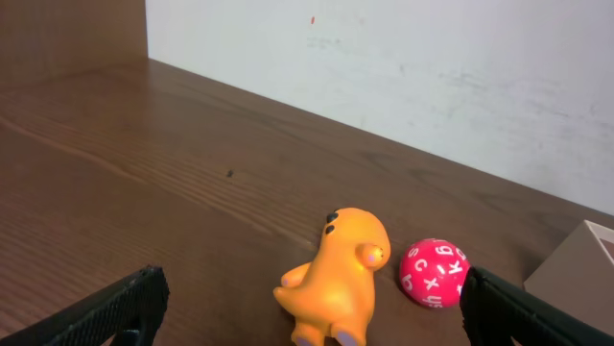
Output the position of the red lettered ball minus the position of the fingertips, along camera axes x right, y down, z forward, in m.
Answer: (0.114, 0.047, 0.188)
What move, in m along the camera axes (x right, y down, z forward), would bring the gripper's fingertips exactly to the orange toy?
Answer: (0.013, 0.051, 0.126)
